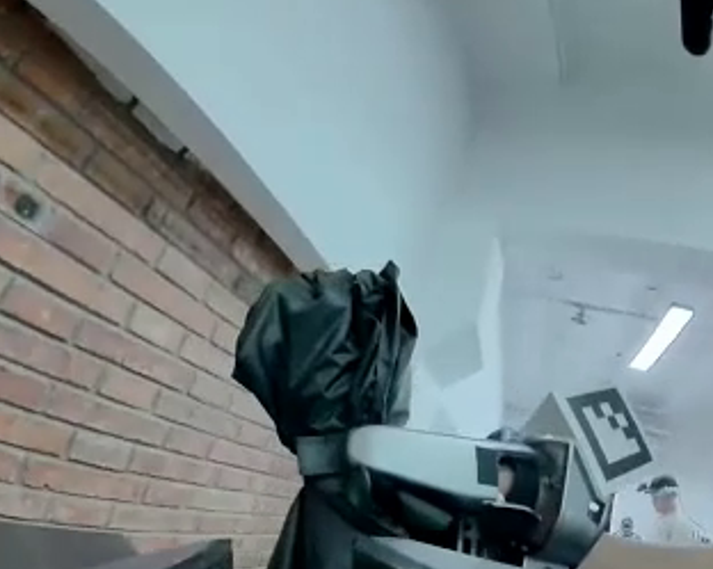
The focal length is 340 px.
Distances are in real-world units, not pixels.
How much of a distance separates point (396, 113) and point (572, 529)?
3.670 feet

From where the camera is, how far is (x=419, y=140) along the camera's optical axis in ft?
3.999

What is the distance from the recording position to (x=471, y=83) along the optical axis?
1.930 meters

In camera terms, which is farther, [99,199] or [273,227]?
[273,227]

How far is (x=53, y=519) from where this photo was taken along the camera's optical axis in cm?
33.8

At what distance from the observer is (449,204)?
1.559 metres

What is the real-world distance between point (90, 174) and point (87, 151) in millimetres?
36

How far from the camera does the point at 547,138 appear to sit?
5.512 feet

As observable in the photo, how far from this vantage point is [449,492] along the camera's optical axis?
0.142 meters

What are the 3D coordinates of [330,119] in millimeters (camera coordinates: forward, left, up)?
(758, 49, 362)

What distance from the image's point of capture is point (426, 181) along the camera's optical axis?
1.293 metres

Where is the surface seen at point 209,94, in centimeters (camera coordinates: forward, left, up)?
(48.0, 20.6, 29.4)

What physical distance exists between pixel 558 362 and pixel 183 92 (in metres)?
4.460

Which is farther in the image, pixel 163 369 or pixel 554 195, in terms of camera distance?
pixel 554 195

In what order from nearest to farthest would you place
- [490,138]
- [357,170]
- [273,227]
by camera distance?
[273,227] < [357,170] < [490,138]

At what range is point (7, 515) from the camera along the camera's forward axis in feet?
0.907

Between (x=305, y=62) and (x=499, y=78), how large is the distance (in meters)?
1.730

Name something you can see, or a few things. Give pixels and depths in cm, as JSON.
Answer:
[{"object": "umbrella", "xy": [334, 359], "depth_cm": 18.5}]
